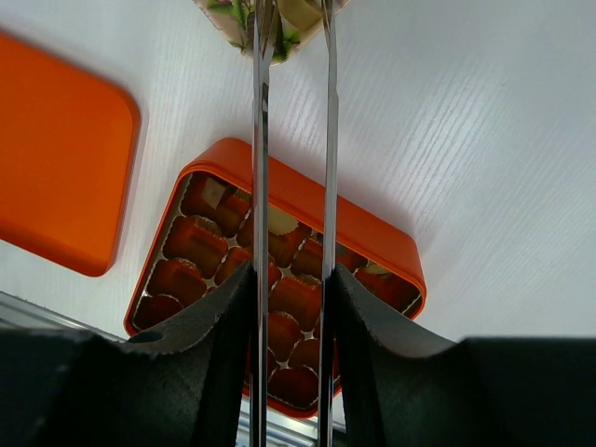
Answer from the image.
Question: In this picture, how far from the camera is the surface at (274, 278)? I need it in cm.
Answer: 27 centimeters.

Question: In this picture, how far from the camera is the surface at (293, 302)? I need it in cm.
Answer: 28 centimeters.

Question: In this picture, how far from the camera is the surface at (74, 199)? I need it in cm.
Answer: 32 centimeters.

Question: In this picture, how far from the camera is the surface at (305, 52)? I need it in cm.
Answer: 23 centimeters.

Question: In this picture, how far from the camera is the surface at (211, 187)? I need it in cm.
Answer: 25 centimeters.

